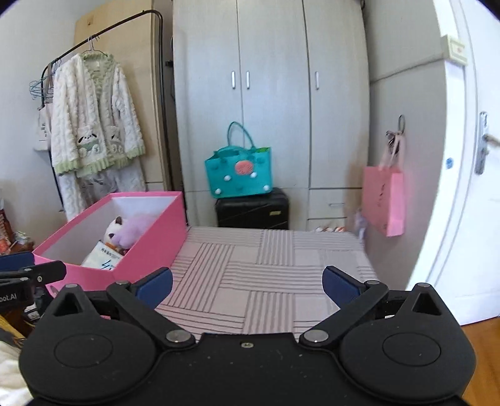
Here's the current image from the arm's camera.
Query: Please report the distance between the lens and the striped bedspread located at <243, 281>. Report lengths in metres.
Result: 0.395 metres
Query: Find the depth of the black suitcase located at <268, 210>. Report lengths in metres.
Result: 1.088 metres
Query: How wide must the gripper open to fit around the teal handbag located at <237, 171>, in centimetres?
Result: 30.0 centimetres
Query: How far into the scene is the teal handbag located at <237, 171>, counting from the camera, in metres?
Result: 1.044 metres
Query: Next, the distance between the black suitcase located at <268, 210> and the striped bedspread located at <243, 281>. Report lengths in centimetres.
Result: 71.5 centimetres
